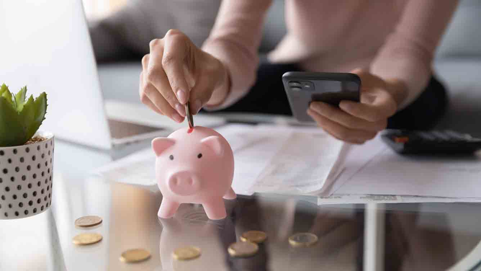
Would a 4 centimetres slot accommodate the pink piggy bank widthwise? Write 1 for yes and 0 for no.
0
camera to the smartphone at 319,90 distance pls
The camera is 89.8 centimetres from the smartphone at 319,90.
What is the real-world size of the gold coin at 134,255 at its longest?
Approximately 2.8 centimetres.
